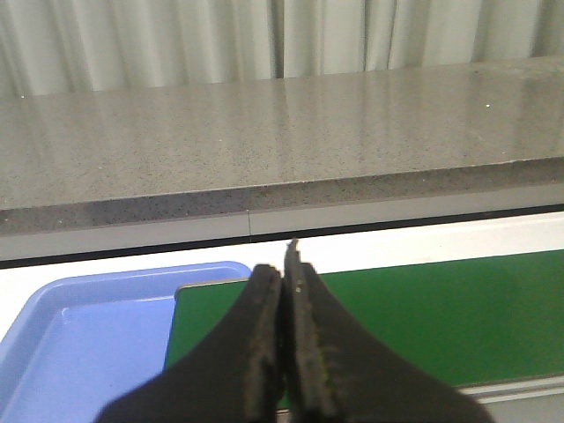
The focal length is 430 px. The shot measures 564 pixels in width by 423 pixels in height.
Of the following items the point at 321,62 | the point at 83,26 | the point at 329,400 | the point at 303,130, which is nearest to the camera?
the point at 329,400

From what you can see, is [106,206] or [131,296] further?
[106,206]

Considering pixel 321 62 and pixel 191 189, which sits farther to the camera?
pixel 321 62

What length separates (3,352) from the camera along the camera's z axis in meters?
0.43

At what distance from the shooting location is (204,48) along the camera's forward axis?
114.6 centimetres

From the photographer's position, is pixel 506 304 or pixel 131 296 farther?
pixel 131 296

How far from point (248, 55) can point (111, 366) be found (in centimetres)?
92.4

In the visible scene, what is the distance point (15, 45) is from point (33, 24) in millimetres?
69

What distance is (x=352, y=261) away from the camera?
58.7cm

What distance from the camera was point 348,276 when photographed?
44.8cm

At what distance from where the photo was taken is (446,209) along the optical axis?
0.65 meters

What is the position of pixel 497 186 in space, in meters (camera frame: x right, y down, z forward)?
(0.313, -0.008, 0.634)

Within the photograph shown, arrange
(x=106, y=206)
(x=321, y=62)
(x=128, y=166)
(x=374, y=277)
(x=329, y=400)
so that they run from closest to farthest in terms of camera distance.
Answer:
(x=329, y=400), (x=374, y=277), (x=106, y=206), (x=128, y=166), (x=321, y=62)

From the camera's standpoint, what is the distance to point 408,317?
1.286 feet

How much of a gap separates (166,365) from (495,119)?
678mm

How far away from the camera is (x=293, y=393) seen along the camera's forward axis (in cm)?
8.3

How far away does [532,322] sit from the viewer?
378 millimetres

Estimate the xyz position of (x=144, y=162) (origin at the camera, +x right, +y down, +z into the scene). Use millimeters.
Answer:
(-219, -47, 688)

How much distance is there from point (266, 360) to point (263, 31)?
3.794ft

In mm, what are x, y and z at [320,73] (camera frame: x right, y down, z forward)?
(105, -331, 1213)

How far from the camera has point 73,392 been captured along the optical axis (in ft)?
1.38

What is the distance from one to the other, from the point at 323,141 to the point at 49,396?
520mm

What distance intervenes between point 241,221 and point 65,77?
2.661 feet
